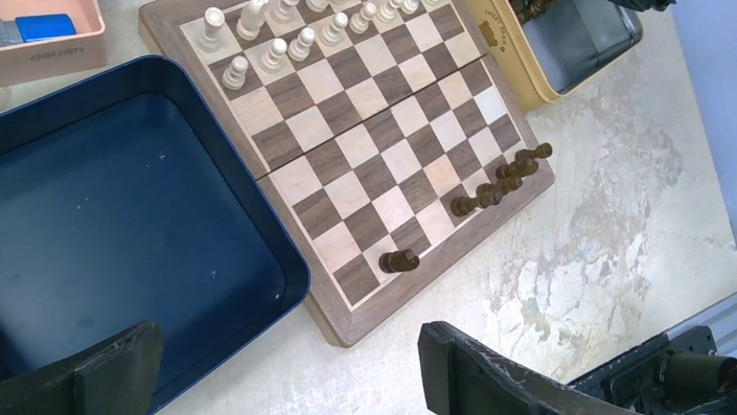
Taken left-right from the claw, the dark pawn located at <396, 261> is located 7 cm to the right.
The off-center distance of the board located at <363, 167> from the gripper centerline is 4 cm to the right.
Depth-wise, along the approach, the dark pawn located at <396, 261> lies in front of the fingers by 14 cm.
The board located at <363, 167> appears at a camera distance of 36 cm.
